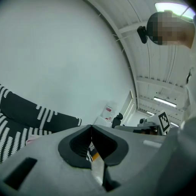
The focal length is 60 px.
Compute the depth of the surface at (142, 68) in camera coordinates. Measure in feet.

5.7 feet

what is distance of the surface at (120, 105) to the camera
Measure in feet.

7.5 feet

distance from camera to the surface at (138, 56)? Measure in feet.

4.6 feet

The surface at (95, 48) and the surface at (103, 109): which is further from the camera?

The surface at (103, 109)

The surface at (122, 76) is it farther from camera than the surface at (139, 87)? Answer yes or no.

No

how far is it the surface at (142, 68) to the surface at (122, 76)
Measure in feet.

3.1 feet

